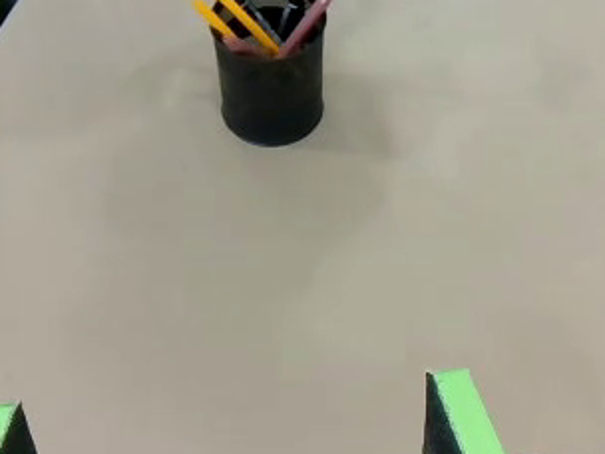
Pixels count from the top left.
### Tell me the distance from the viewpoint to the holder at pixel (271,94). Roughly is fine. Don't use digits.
five hundred seven millimetres

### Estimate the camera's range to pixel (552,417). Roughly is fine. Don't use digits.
four hundred fifty-eight millimetres

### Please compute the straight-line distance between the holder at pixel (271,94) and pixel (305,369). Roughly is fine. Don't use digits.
one hundred ninety-two millimetres

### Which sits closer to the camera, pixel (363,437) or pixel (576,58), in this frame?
pixel (363,437)

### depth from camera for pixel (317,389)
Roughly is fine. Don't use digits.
four hundred sixty-seven millimetres

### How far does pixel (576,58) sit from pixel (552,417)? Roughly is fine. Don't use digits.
three hundred twenty-six millimetres

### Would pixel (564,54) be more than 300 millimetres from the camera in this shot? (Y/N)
Y

